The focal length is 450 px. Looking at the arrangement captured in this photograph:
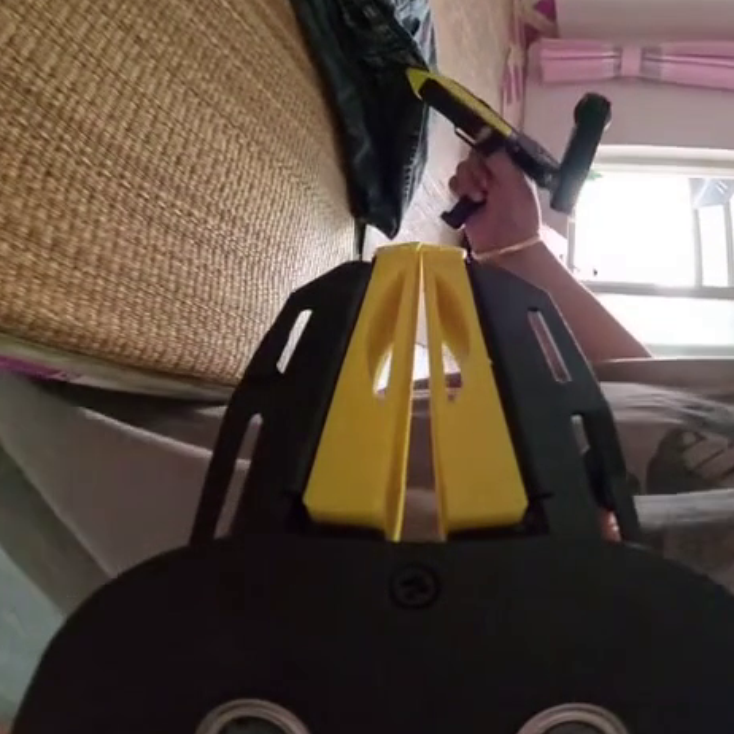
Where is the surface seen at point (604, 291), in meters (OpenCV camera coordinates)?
(1.273, -0.355, 2.178)

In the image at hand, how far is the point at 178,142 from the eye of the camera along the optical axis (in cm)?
29.7

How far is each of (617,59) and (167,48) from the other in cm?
265.2

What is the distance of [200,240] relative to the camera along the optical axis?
13.42 inches

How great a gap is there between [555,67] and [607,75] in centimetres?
32.3

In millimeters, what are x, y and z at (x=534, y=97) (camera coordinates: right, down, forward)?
(993, -1564, 2203)

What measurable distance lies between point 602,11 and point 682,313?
187.1 centimetres

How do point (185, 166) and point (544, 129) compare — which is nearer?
point (185, 166)

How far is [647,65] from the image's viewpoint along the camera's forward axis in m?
1.789

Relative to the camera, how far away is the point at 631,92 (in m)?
1.955

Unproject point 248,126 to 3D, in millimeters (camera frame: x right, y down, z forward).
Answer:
(-113, -209, 360)

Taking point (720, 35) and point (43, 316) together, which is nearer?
point (43, 316)

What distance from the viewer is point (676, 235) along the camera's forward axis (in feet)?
6.686

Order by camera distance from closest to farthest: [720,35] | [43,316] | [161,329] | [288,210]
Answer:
[43,316], [161,329], [288,210], [720,35]

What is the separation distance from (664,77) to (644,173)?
0.609 metres

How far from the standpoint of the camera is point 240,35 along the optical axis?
1.037 feet

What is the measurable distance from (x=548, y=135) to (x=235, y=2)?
2404mm

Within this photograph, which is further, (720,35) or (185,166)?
(720,35)

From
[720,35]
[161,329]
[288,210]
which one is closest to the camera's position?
[161,329]

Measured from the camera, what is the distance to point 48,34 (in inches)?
7.09

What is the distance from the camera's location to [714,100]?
1737 mm

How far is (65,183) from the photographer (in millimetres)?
229

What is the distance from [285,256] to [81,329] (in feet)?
0.756
